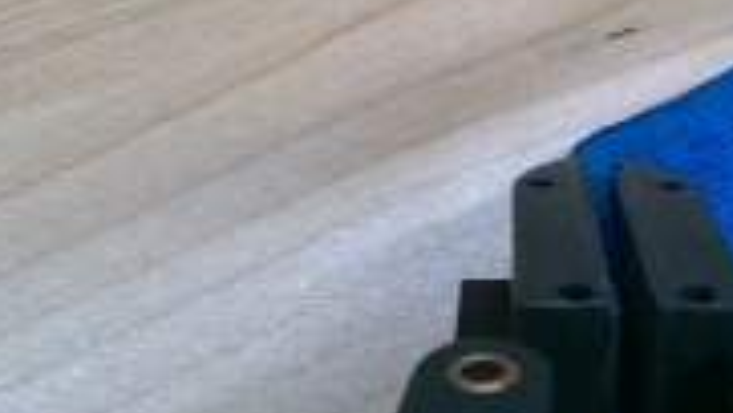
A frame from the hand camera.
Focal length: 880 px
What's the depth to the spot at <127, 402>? 10.5 cm
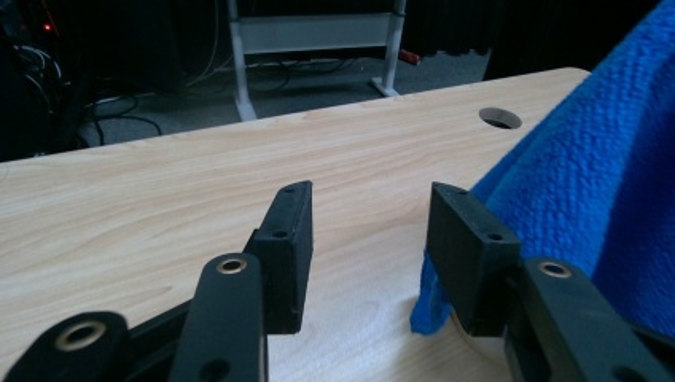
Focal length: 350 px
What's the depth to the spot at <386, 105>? 41.1 cm
